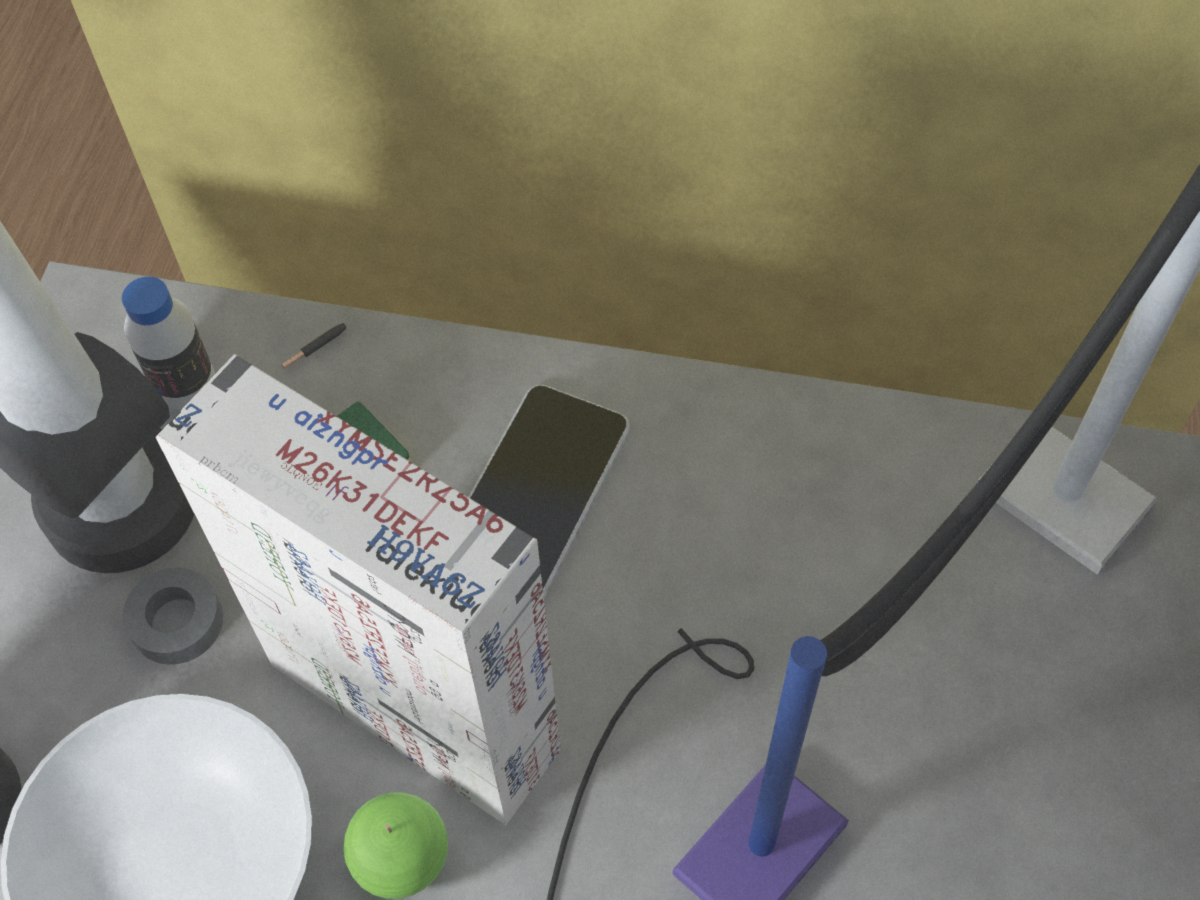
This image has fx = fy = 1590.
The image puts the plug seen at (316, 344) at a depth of one thousand one hundred thirty-one millimetres.
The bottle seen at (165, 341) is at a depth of one thousand forty-eight millimetres.
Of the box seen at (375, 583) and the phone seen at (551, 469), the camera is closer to the box.
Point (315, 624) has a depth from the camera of eight hundred sixty-two millimetres.
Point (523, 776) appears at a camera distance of nine hundred thirty-seven millimetres.
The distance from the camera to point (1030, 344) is one thousand three hundred eight millimetres.
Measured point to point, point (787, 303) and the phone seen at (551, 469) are three hundred forty-one millimetres apart.
